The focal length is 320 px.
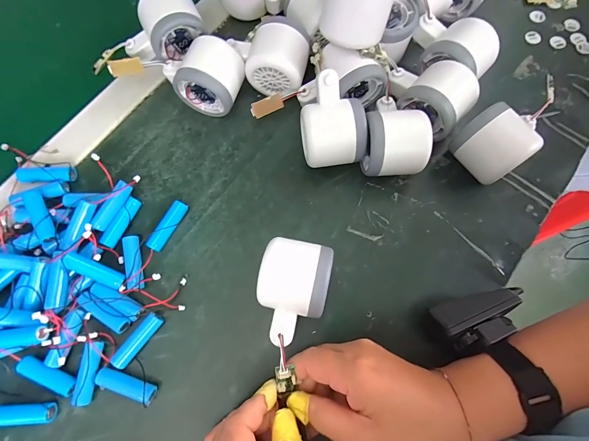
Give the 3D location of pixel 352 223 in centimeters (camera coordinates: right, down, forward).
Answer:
(5.7, 0.3, 31.0)

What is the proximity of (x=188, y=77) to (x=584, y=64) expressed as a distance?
428mm

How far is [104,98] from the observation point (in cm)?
33.8

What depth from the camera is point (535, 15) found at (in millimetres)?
372

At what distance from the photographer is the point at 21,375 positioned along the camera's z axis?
26.2 cm

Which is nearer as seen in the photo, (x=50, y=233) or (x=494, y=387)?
(x=494, y=387)

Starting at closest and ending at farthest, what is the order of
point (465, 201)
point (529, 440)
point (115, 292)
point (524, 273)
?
point (529, 440) < point (115, 292) < point (465, 201) < point (524, 273)

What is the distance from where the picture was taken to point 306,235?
306 mm

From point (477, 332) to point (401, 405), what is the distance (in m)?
0.083

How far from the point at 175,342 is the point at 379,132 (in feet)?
0.845

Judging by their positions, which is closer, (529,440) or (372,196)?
(529,440)

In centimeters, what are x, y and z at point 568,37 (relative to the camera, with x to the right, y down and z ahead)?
(31.5, -21.1, 36.3)

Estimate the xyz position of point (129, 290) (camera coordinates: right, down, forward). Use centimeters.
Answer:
(-14.6, 6.2, 28.0)

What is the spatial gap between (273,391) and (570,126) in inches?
15.45

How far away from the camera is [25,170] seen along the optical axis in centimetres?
31.1

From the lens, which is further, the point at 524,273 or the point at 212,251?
the point at 524,273

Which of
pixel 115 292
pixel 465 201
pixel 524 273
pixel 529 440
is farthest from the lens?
pixel 524 273

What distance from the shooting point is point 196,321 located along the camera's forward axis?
28.6cm

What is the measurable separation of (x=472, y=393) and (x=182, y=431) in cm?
23.1

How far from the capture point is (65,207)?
0.304 metres

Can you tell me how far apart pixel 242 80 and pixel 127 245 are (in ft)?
0.643

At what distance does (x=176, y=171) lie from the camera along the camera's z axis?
0.325 m

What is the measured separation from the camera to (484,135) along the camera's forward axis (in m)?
0.287
